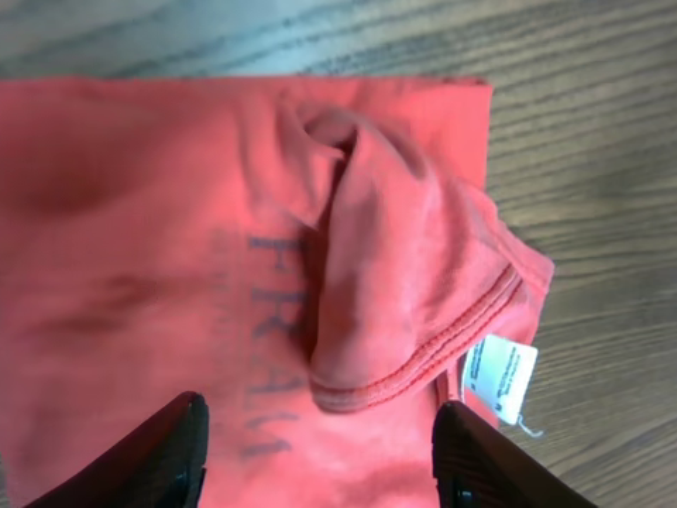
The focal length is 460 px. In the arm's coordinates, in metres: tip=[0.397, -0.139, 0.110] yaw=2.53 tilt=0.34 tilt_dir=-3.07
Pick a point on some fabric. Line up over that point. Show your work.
Fabric: at (236, 242)
Where the gripper would land: (256, 277)
Error right in the picture ≈ -0.008 m
Error up in the picture ≈ 0.015 m
Picture right, in the arm's axes = (cos(yaw), sin(yaw)) = (cos(2.53), sin(2.53)) = (-0.819, 0.574)
Picture up, in the arm's axes = (-sin(yaw), cos(yaw)) = (-0.574, -0.819)
Move = error right * picture right + error up * picture up = -0.008 * (-0.819, 0.574) + 0.015 * (-0.574, -0.819) = (-0.002, -0.017) m
Goal = tip + move = (0.397, -0.139) + (-0.002, -0.017) = (0.395, -0.156) m
Length of the move = sqrt((-0.002)^2 + (-0.017)^2) = 0.017 m
Lined up already (within 0.02 m)? 0.017 < 0.02, so yes
